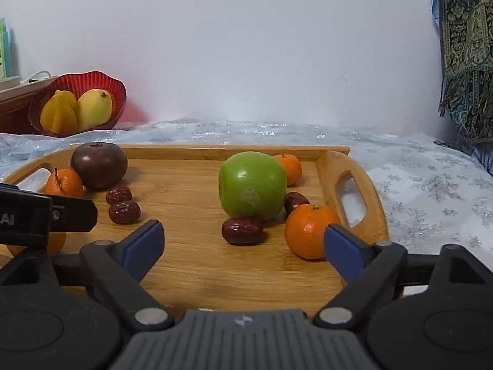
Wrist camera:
Which way, left or right in the camera's view, would the green apple move if kicked on the side turned away from the dark purple fruit @ (101, 164)? Answer: left
With pixel columns counted from the left edge, is the centre column minus the dark purple fruit @ (101, 164)'s column negative or positive? Answer: positive
